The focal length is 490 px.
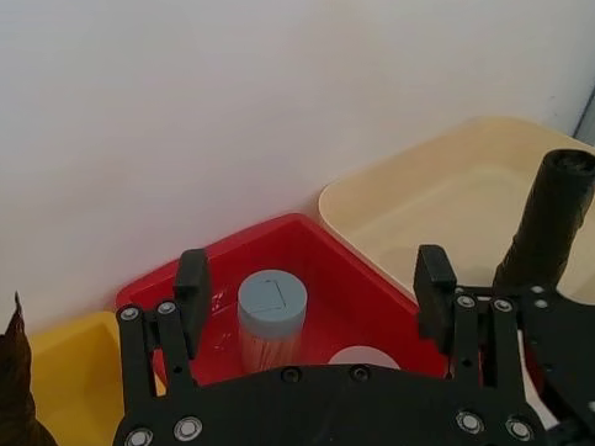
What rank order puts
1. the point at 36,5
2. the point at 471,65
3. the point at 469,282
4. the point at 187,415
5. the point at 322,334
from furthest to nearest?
the point at 471,65
the point at 469,282
the point at 322,334
the point at 36,5
the point at 187,415

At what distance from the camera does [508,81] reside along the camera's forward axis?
60.3 centimetres

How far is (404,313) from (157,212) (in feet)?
0.657

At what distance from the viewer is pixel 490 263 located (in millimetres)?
507

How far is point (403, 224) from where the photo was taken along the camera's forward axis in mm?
548

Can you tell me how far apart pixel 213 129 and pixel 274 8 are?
9.5 centimetres

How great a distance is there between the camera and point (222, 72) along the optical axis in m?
0.336

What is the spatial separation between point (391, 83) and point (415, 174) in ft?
0.429

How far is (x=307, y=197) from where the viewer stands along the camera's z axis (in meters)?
0.466

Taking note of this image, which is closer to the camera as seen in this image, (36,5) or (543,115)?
(36,5)

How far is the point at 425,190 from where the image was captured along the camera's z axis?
58.1 centimetres

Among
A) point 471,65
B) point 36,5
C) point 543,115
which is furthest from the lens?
point 543,115

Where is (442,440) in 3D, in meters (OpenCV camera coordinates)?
(0.028, 0.042, 0.094)

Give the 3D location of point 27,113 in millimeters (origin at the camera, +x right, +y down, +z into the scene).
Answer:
(-151, -61, 271)

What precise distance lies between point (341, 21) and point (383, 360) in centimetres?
25.7

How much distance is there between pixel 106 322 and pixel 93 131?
0.135 meters

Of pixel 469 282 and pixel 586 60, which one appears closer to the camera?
pixel 469 282

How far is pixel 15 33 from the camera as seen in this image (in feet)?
0.811

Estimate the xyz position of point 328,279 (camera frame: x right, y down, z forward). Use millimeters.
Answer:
(27, 49, 431)

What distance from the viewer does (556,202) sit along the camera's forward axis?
1.197 feet

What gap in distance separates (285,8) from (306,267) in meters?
0.224

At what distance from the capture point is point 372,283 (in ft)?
1.262
